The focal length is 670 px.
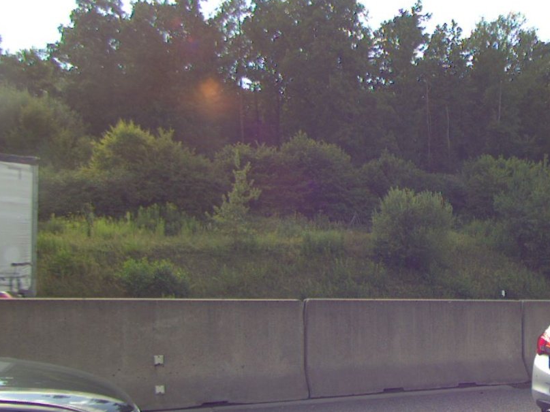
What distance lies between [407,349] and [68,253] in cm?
1110

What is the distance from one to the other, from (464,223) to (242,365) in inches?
1423

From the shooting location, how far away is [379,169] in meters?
45.0

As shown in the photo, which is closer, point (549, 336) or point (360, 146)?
point (549, 336)

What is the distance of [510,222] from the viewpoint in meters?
39.3

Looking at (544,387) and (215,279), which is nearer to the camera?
(544,387)

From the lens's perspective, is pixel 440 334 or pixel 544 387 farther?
pixel 440 334

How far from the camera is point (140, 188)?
38.9m

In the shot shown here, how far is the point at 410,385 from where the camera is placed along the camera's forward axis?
8621 mm

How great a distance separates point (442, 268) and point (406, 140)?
37.9 m

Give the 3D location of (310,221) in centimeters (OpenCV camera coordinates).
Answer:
(215, 89, 4038)

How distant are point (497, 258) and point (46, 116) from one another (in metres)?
35.7

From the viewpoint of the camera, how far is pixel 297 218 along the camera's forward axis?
3998 cm

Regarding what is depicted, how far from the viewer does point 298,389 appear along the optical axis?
806 cm

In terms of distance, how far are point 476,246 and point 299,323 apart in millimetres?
31886

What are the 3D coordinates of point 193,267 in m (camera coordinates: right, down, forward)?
(-3.48, 2.61, 30.25)

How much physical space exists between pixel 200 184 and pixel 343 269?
11265 mm

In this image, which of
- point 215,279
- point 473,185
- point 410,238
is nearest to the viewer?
point 215,279

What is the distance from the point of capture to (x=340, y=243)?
1373 inches

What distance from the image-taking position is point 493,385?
8.59 metres

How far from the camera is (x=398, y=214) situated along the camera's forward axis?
3405 centimetres

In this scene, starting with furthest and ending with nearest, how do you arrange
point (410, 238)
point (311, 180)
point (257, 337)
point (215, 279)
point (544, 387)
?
point (311, 180)
point (410, 238)
point (215, 279)
point (257, 337)
point (544, 387)

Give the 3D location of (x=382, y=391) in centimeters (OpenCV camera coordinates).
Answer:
(133, 225, 824)
